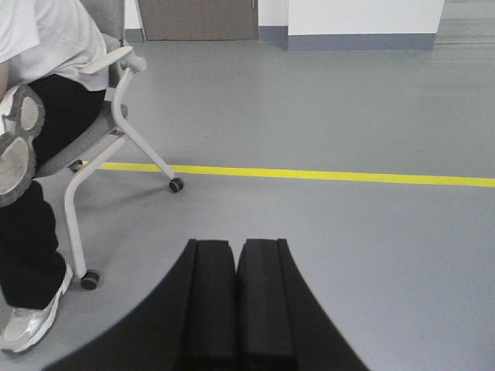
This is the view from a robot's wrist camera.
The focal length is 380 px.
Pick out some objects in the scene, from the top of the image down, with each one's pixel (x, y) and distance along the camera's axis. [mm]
1. gray office chair: [123, 63]; 1165 mm
2. white sneaker: [22, 111]; 840 mm
3. white sneaker: [25, 328]; 1030 mm

